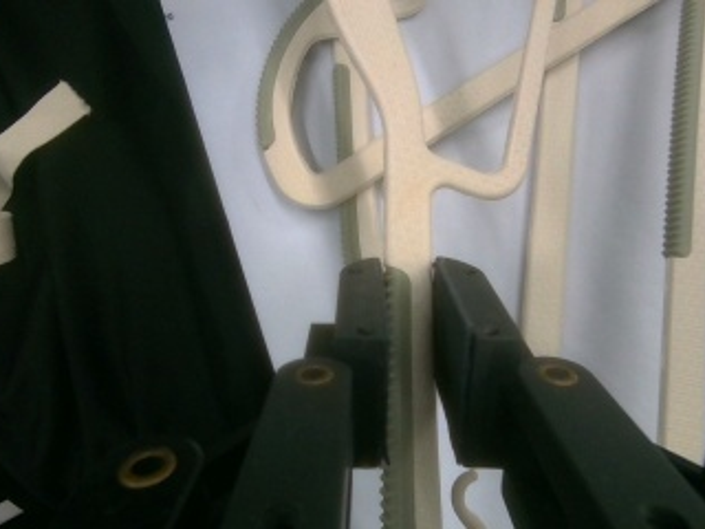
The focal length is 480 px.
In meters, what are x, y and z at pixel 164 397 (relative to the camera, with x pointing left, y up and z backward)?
(0.091, -0.064, -0.233)

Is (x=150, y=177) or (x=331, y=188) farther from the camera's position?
(x=150, y=177)

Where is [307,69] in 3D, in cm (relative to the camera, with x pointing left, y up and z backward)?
(1.6, 7.2, -17.7)

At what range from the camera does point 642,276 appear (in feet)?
0.506

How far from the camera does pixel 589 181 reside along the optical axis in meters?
0.162

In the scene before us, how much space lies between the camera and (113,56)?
26.1cm

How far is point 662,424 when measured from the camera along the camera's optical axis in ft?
0.477

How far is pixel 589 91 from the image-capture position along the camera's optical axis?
16.8cm

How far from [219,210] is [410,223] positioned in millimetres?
93

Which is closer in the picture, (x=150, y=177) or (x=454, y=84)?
(x=454, y=84)

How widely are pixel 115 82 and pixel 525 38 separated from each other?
0.207 metres

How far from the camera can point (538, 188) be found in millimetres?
159

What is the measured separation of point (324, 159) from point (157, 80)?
0.460 feet

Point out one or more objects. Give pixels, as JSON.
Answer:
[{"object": "hanger", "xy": [393, 133]}]

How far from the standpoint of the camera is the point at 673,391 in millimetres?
146

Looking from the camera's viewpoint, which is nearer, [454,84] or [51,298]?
[454,84]

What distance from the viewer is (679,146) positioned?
16.0 centimetres

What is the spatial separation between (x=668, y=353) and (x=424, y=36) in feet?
0.452
